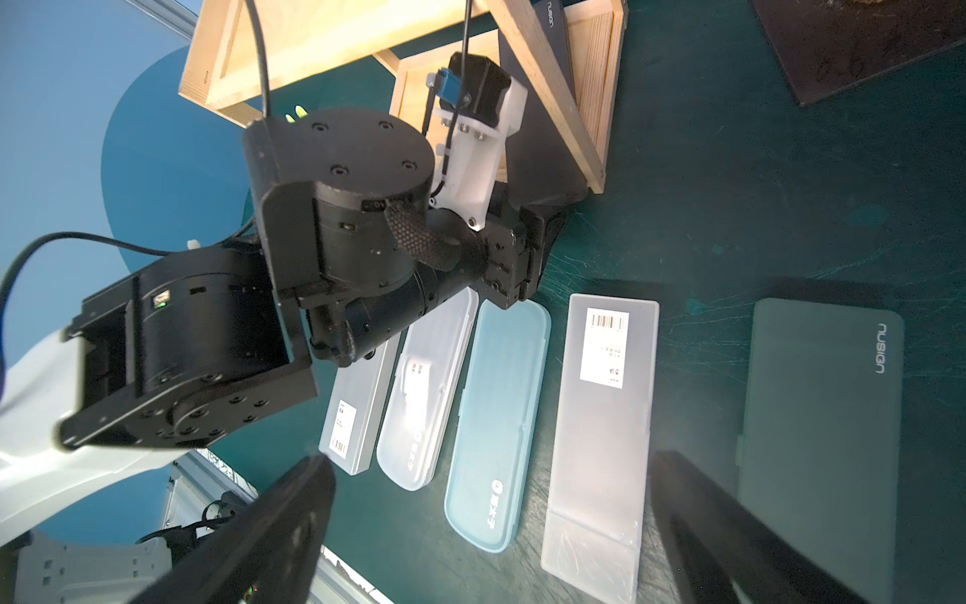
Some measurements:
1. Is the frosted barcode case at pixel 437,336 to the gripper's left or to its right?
That's left.
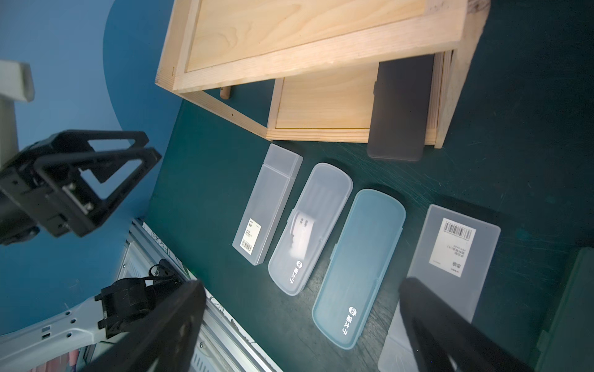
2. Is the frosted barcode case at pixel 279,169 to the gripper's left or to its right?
That's left.
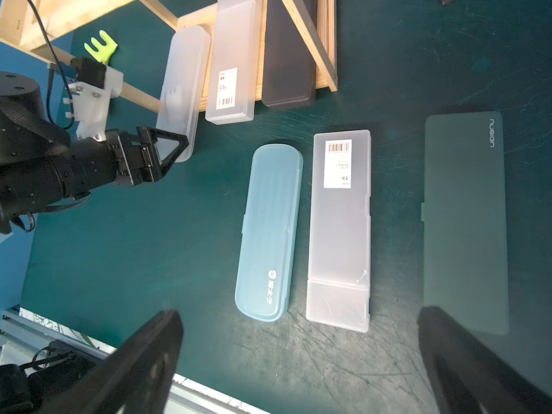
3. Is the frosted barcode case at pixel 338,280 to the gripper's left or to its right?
That's right.
